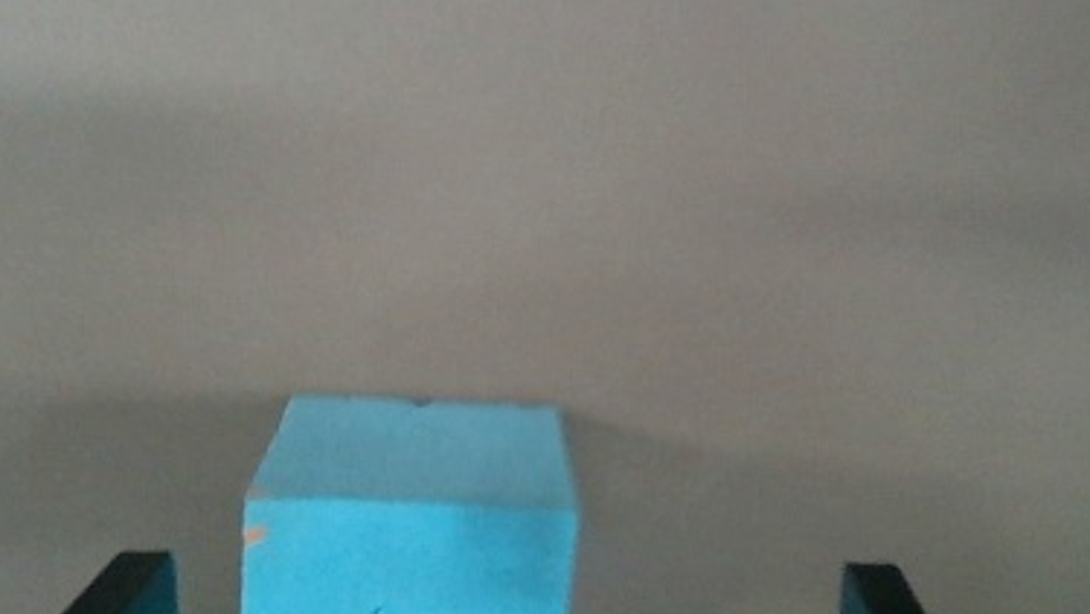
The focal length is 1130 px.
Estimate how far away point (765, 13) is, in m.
0.240
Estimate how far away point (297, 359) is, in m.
0.253
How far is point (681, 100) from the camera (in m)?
0.243
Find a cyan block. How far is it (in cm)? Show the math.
Location: (411, 603)
Edge pixels: (239, 590), (570, 606)
Apparent size = sqrt((570 - 239)^2 + (606 - 590)^2) = 331 px
Real size: about 6.0 cm
Depth = focal length * real size / apparent size = 1130 * 6.0 / 331 = 20.5 cm
